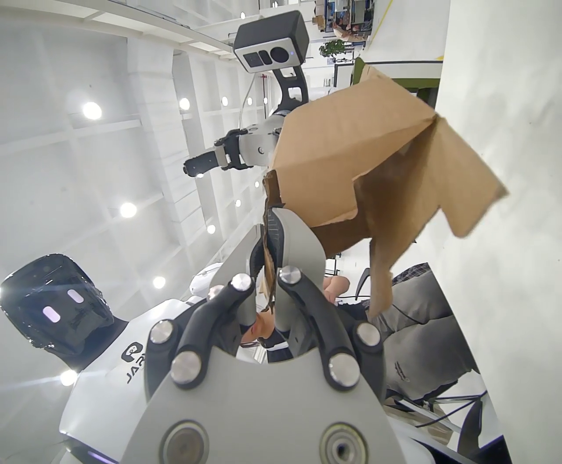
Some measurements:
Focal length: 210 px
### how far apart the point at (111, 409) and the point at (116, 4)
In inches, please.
188 inches

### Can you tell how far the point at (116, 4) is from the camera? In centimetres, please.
273 centimetres

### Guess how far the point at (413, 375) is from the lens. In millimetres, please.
595 millimetres

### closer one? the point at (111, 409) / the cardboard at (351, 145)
The cardboard at (351, 145)

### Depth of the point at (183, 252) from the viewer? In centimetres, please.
464 centimetres

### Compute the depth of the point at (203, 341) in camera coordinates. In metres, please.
0.06 metres

